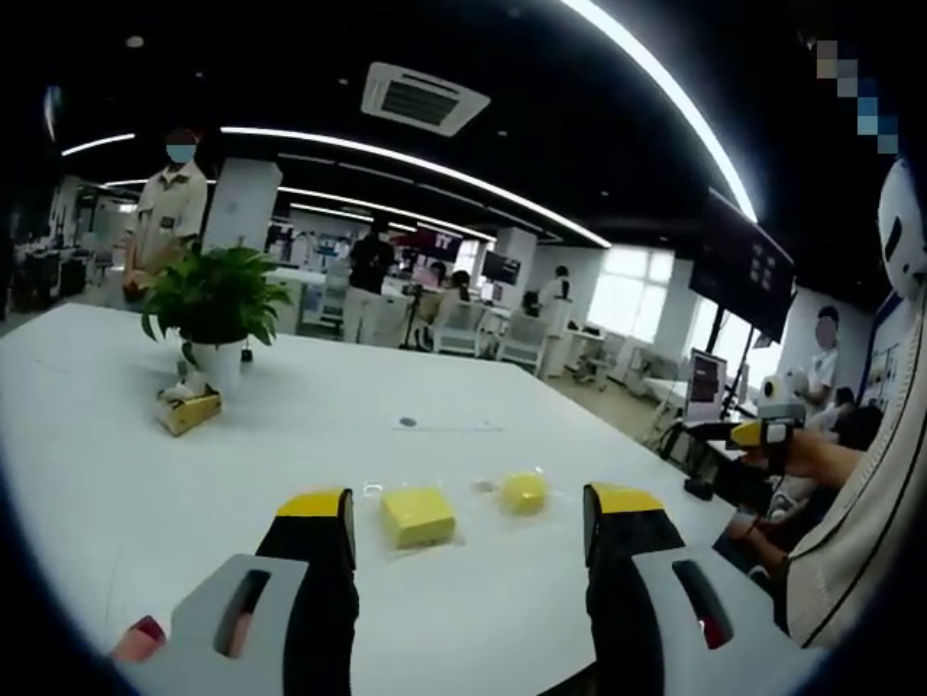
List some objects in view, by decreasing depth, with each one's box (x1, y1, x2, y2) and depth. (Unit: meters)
1. white office chair: [575, 334, 626, 392], 4.754 m
2. black computer monitor: [482, 251, 521, 286], 3.993 m
3. black computer monitor: [413, 228, 462, 264], 3.523 m
4. white office chair: [495, 312, 548, 376], 3.505 m
5. white office chair: [362, 296, 408, 348], 3.246 m
6. white office chair: [432, 299, 487, 357], 3.043 m
7. white office chair: [319, 261, 351, 328], 2.961 m
8. white office chair: [268, 277, 304, 335], 2.829 m
9. ceiling air conditioner: [362, 62, 491, 136], 1.853 m
10. black computer monitor: [688, 349, 726, 403], 0.855 m
11. yellow round object: [501, 473, 548, 515], 0.468 m
12. yellow small box: [382, 487, 455, 548], 0.355 m

